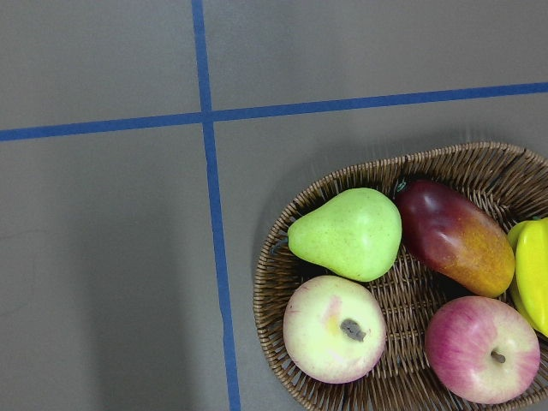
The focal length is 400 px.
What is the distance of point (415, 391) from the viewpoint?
1.107 feet

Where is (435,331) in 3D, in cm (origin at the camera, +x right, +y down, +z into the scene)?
(12.6, 10.0, 30.9)

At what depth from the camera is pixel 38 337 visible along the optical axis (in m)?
0.359

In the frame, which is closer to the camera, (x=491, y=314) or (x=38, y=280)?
(x=491, y=314)

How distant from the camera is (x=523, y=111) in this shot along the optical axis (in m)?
0.385

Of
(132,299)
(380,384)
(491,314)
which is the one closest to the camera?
(491,314)

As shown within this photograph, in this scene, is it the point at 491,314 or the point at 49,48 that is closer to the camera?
the point at 491,314

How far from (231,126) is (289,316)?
0.591ft

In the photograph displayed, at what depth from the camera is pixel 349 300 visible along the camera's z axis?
11.78 inches

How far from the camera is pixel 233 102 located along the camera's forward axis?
37.2 cm

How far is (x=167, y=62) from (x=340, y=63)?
6.45 inches

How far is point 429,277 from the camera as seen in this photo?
0.355 m

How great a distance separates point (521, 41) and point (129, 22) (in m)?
0.380

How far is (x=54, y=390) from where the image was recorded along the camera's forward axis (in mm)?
358

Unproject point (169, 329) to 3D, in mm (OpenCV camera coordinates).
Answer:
(-96, 116, 365)

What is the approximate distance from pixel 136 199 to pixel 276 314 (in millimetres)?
165

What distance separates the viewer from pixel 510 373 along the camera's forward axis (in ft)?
0.951

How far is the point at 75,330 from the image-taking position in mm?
360

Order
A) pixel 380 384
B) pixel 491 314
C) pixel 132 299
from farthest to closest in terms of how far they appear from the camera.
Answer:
1. pixel 132 299
2. pixel 380 384
3. pixel 491 314

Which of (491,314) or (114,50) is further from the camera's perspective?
(114,50)

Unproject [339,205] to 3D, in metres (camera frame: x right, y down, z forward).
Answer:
(0.053, 0.001, 0.319)

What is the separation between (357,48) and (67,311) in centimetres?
36.6

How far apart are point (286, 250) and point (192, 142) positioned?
0.438 ft
